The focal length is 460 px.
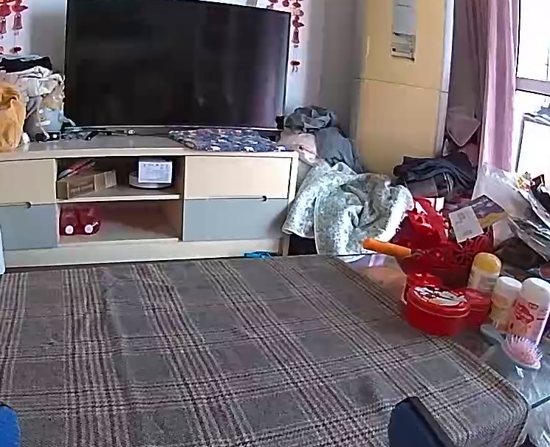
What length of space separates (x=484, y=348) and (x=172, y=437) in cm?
47.5

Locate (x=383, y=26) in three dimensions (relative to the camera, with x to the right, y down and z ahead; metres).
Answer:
(0.569, -0.992, 2.110)

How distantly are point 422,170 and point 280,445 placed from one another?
181.1cm

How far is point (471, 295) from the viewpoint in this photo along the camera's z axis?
2.301 ft

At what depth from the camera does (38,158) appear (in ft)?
5.048

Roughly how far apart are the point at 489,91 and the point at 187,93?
1.447m

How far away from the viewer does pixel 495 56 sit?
6.329 feet

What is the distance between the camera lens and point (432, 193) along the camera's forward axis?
2013 mm

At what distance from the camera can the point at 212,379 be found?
1.598 ft

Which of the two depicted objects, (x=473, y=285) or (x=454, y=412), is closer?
(x=454, y=412)

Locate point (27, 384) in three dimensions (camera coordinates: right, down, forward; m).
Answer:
(-0.268, 0.173, 0.421)

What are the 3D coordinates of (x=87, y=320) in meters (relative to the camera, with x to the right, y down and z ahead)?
(-0.255, 0.130, 0.574)

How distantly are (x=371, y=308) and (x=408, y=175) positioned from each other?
4.710 feet

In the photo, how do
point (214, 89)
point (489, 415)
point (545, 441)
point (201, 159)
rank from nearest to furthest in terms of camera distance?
point (489, 415) < point (545, 441) < point (201, 159) < point (214, 89)

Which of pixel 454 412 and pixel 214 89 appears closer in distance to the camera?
pixel 454 412

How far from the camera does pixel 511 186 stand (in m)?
0.878

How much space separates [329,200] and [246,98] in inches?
26.12

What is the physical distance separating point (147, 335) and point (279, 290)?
0.828 ft

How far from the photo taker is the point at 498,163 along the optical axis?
203.3 cm

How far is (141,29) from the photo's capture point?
1.906 meters

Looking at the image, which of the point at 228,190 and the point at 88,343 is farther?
the point at 228,190

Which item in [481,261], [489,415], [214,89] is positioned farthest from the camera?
[214,89]

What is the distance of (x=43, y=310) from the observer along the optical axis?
58.2 centimetres
